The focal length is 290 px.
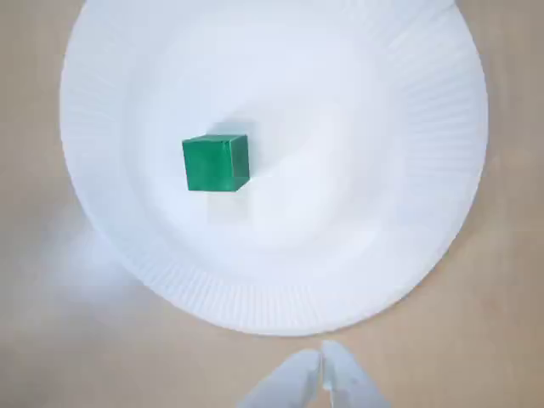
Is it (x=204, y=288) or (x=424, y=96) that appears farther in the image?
(x=204, y=288)

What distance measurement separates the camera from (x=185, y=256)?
0.167 m

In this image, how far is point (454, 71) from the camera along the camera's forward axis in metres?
0.108

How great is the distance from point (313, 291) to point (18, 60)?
0.197m

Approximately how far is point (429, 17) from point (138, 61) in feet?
0.388

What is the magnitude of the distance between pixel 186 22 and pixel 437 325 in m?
0.184

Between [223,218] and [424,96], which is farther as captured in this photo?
[223,218]

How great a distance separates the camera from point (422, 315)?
149 millimetres

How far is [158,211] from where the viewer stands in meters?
0.159

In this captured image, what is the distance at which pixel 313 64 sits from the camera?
0.404ft

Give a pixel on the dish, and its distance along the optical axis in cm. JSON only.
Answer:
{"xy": [424, 255], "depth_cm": 13.1}

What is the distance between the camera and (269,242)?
155mm

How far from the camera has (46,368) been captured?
0.261 metres

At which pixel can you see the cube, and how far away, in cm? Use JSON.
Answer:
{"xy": [217, 162], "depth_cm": 12.2}

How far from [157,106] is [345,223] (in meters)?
0.106

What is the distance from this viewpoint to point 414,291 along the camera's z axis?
0.146 metres

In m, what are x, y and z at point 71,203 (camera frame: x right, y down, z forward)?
(-0.109, -0.012, 0.184)

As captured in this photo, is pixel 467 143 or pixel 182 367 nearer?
pixel 467 143

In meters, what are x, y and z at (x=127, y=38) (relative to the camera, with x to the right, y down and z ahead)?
(-0.053, -0.082, 0.131)
